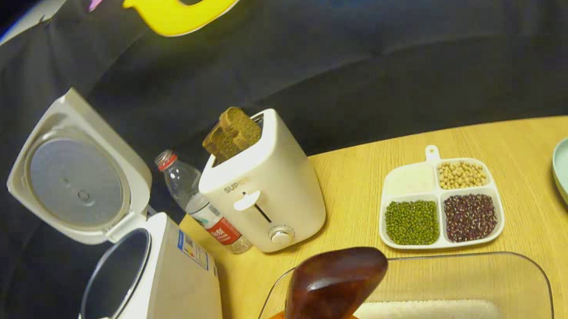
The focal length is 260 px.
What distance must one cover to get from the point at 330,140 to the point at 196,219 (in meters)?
0.358

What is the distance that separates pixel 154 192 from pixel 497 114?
0.971 m

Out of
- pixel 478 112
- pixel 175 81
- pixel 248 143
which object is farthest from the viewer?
pixel 175 81

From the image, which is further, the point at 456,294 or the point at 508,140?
the point at 508,140

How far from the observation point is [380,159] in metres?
0.425

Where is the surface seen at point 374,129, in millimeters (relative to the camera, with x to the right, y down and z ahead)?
(196, -81, 520)

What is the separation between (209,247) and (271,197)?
24.9cm

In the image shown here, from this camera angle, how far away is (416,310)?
171mm

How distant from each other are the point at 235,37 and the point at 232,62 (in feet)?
0.221

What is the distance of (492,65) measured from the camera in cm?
33.2

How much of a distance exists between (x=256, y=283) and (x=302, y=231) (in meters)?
0.112

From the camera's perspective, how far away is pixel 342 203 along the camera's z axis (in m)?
0.377

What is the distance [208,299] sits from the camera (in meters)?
0.251

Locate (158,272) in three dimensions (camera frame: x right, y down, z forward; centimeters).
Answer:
(-13.4, 12.2, 20.8)

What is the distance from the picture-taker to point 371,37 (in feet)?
1.352

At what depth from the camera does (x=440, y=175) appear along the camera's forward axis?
0.310 metres

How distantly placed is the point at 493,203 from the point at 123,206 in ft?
1.669

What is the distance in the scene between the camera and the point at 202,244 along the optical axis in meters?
0.462

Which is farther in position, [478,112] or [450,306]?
[478,112]

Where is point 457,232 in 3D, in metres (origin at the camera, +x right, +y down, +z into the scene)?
(0.197, 0.085, 0.221)

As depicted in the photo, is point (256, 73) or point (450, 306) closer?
point (450, 306)

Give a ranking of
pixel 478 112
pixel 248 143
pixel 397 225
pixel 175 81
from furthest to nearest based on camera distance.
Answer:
pixel 175 81
pixel 478 112
pixel 248 143
pixel 397 225

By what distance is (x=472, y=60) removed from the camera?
1.153 ft
